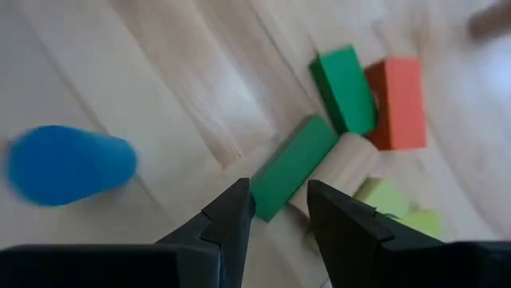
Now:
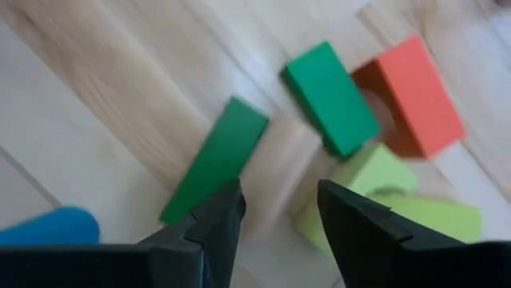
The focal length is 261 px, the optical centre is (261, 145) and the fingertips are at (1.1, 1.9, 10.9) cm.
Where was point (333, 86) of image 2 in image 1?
[351, 83]
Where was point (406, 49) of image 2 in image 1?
[404, 64]
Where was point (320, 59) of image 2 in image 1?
[345, 59]
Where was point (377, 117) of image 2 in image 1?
[375, 114]
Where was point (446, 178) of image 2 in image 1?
[412, 172]
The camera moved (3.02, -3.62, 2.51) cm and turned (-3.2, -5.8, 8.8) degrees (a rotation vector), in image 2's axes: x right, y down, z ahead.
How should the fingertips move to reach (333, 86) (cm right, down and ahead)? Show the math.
In image 1: (351, 83)
Lens distortion: small
Corrected for the turn = (351, 83) rotated by (3.2, 5.8, -8.8) degrees = (371, 49)
Disparity in x = 371 - 333 = 38 px
Pixels from centre = 371 - 261 = 110 px
Depth = (focal length × move right - pixels from centre × move ahead) / disparity = (261 × 3.02 - 110 × 2.51) / 38 = (788.22 - 276.1) / 38 = 512.12 / 38 = 13.5 cm
Right of the camera = (x - centre x) × depth / focal length = (333 - 261) × 13.5 / 261 = 3.7 cm
Down from the camera = (y - centre y) × depth / focal length = (86 - 145) × 13.5 / 261 = -3.1 cm
Offset = (right, down, depth) - fingertips = (3.7, -3.1, 13.5) - (1.1, 1.9, 10.9) = (2.6, -5.0, 2.6) cm
Between the fingers? no
